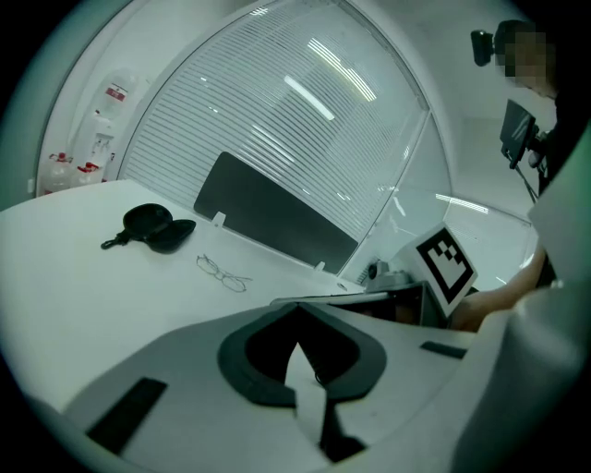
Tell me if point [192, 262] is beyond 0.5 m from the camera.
no
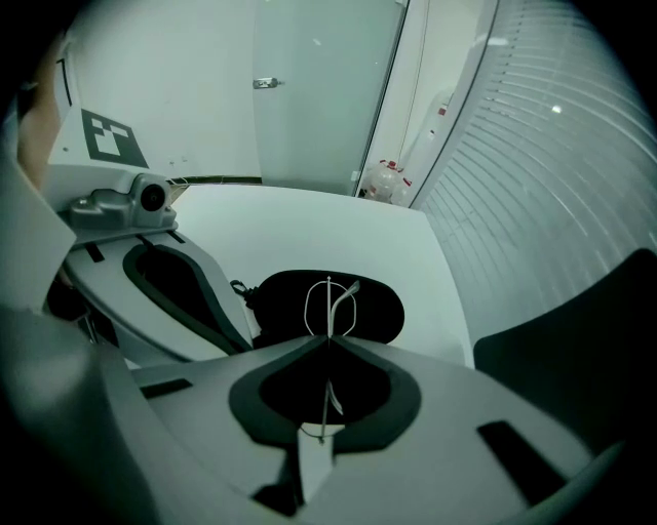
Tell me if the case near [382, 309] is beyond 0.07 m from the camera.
yes
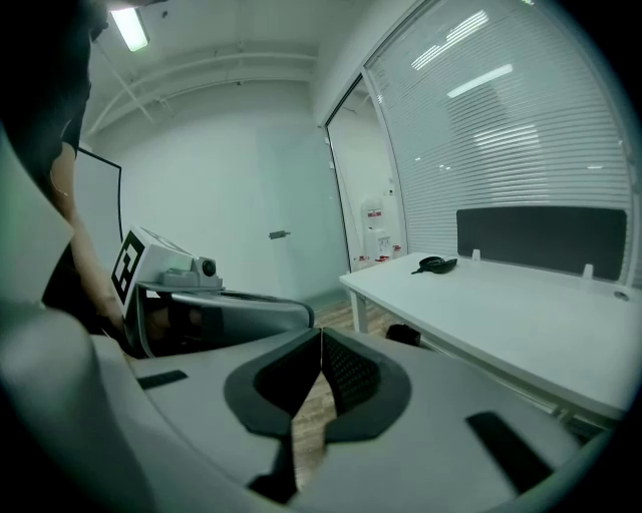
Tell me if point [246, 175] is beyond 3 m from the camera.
no
